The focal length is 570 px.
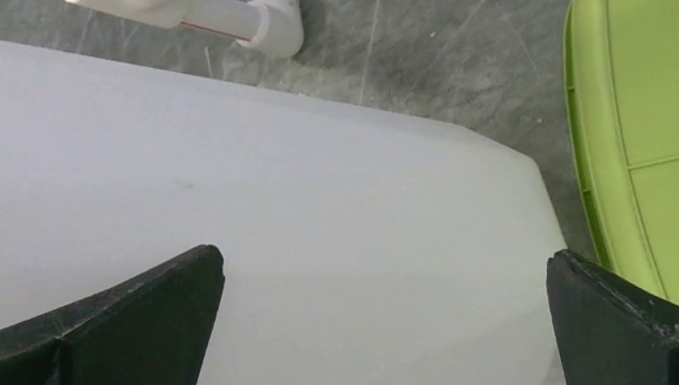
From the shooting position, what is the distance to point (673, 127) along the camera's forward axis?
0.716 feet

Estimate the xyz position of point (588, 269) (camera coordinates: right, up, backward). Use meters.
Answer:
(0.054, -0.017, -0.118)

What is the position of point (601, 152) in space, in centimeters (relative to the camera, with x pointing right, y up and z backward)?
(11.5, 1.8, -23.8)

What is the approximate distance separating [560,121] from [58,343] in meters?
0.301

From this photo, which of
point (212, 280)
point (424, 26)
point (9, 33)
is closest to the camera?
point (212, 280)

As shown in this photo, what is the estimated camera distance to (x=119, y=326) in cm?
10.3

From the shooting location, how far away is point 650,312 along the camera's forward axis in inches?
3.56

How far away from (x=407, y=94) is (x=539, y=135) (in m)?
0.098

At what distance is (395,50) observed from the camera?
394mm

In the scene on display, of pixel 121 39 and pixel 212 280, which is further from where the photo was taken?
pixel 121 39

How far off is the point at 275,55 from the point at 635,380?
409 millimetres

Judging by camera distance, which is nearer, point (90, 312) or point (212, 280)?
point (90, 312)

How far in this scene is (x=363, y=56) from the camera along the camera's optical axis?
41.0 centimetres

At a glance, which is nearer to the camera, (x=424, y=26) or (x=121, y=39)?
(x=424, y=26)

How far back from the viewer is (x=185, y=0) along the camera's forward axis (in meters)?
0.336

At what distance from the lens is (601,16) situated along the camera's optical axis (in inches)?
9.34

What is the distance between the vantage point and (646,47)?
225 mm

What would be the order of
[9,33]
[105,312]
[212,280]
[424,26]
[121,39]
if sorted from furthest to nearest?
[9,33] → [121,39] → [424,26] → [212,280] → [105,312]

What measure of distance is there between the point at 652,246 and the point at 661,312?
15.2cm

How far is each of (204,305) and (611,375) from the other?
94 mm

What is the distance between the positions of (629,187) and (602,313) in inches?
5.80

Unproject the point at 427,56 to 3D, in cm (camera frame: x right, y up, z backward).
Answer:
(6.0, 9.1, -37.9)

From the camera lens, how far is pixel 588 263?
0.121m
